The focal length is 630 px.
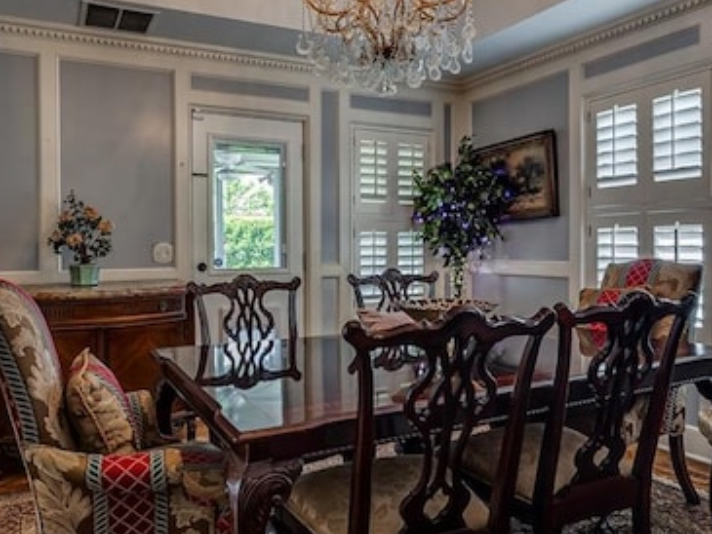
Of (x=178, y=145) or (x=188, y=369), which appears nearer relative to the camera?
(x=188, y=369)

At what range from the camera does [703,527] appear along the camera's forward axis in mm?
2570

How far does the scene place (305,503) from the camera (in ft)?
5.61

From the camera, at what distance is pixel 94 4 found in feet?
11.2

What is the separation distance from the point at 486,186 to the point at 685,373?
2604 millimetres

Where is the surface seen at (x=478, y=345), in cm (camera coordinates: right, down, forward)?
(28, 18, 144)

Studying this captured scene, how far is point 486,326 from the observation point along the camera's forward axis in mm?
1413

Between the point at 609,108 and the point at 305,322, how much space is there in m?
2.45

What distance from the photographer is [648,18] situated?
361 cm

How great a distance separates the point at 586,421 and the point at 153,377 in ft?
7.40

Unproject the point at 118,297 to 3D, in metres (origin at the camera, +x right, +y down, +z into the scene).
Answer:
(-1.27, 0.16, 3.32)

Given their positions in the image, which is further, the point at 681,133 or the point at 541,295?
the point at 541,295

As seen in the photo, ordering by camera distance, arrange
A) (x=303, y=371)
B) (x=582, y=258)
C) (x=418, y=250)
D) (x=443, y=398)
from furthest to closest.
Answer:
(x=418, y=250)
(x=582, y=258)
(x=303, y=371)
(x=443, y=398)

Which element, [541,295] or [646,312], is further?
[541,295]

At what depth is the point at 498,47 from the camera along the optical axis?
166 inches

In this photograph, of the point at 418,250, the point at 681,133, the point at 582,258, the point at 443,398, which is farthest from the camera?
the point at 418,250

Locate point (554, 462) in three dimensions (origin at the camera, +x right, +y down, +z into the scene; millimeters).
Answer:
(540, 533, 1720)

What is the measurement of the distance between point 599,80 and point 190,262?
2.87 m

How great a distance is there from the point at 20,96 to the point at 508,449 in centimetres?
350

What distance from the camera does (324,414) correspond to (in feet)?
5.17

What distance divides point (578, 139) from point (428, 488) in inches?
127

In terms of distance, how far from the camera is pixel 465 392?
1491 mm

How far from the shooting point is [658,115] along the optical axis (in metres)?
3.62
